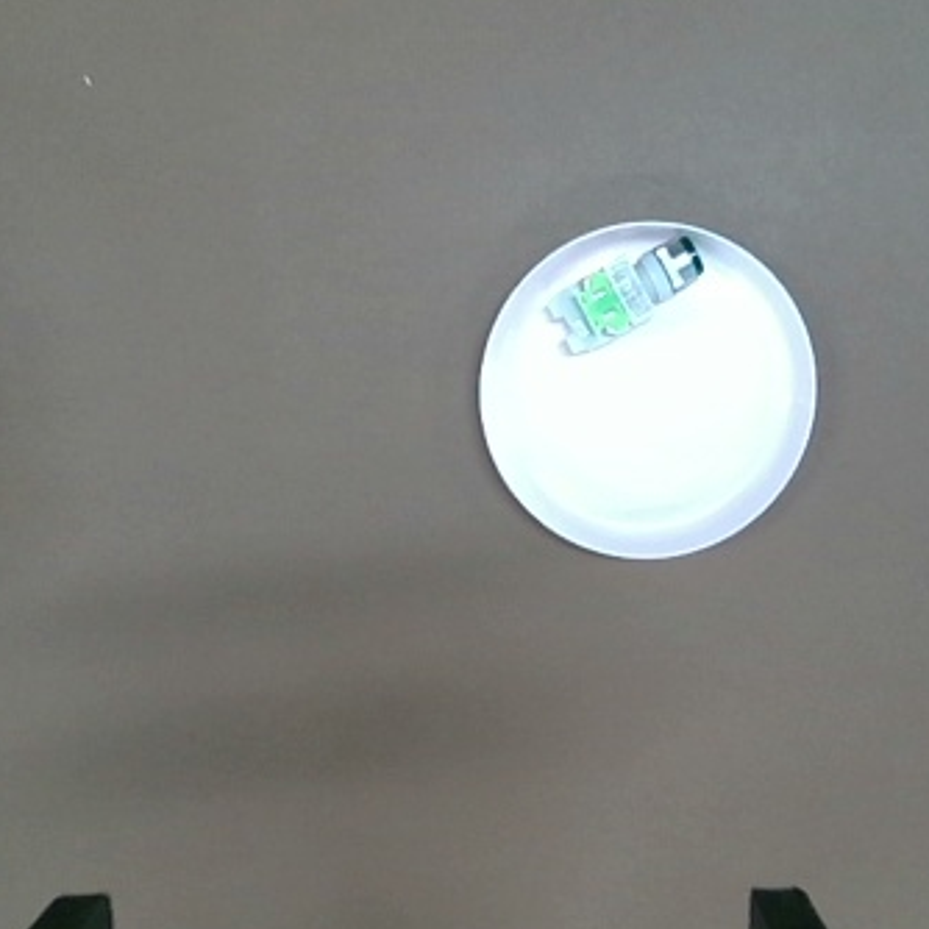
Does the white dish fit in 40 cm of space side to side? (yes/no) Yes
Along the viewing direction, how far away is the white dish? 61 cm
